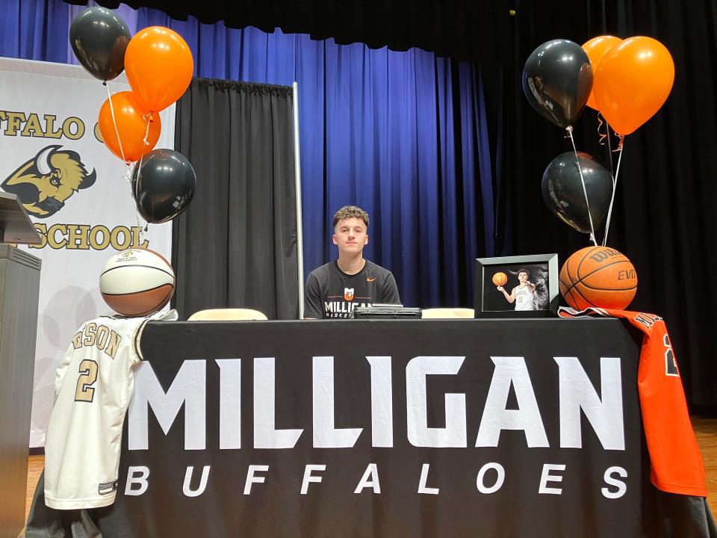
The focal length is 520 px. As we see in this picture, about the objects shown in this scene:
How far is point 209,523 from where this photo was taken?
1643 mm

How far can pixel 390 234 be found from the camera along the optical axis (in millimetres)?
4957

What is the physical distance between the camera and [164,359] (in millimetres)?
1718

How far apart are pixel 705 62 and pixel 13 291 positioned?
4.64 meters

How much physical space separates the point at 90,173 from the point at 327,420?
298 centimetres

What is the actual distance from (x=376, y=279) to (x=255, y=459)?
143cm

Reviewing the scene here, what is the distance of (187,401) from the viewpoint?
1.70 m

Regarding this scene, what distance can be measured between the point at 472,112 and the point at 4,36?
415 cm

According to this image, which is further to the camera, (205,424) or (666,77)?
(666,77)

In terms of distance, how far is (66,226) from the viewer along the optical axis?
143 inches

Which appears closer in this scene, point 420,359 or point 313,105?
point 420,359

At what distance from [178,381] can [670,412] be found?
1581mm

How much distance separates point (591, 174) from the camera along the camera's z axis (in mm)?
2051

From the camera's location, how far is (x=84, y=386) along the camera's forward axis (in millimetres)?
1652

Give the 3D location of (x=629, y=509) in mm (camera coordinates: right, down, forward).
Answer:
(863, 763, 1639)

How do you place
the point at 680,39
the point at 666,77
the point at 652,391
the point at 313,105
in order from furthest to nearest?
the point at 313,105, the point at 680,39, the point at 666,77, the point at 652,391

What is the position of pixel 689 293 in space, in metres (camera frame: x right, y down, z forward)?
(2.52, 0.18, 3.92)

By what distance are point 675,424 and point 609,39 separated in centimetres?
176

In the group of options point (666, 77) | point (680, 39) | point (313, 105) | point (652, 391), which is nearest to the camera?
point (652, 391)

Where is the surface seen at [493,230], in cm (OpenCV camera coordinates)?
(138, -39, 526)

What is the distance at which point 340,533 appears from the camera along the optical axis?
1641 mm

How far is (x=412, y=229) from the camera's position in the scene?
502cm

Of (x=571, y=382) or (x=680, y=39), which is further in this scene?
(x=680, y=39)
